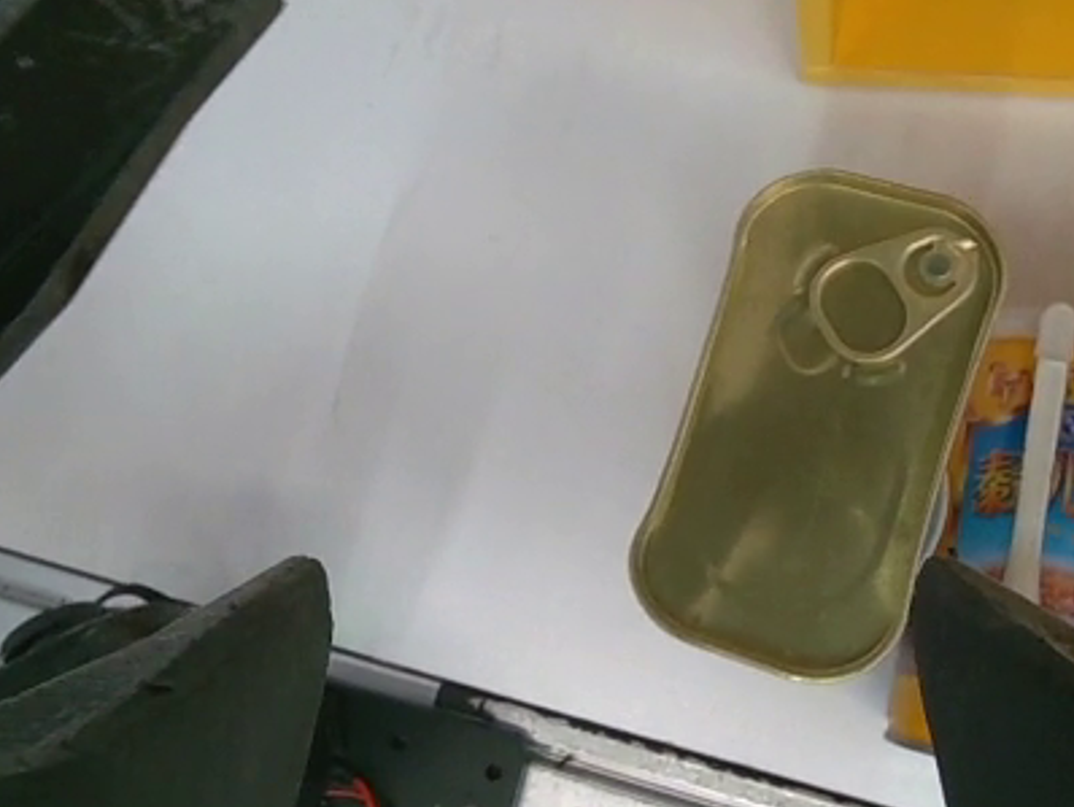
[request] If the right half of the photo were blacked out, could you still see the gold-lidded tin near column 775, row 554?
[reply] No.
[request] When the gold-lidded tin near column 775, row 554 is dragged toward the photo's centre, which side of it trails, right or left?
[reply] Right.
